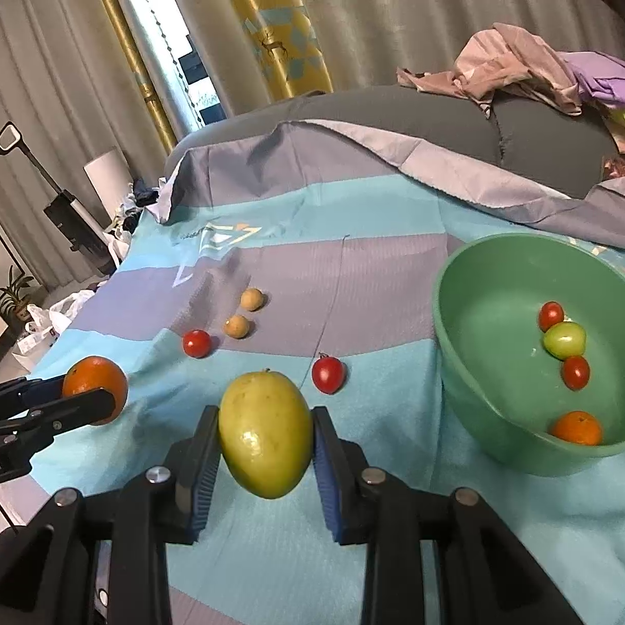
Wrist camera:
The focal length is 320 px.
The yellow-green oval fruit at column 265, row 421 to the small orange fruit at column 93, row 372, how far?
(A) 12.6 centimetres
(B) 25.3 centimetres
(A) 12.6 centimetres

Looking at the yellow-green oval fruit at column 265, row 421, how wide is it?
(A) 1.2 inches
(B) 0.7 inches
(A) 1.2 inches

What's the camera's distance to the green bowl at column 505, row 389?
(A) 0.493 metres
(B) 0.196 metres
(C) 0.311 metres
(B) 0.196 metres

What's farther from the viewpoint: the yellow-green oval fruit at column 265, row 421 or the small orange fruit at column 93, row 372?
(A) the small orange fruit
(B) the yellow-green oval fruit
(A) the small orange fruit

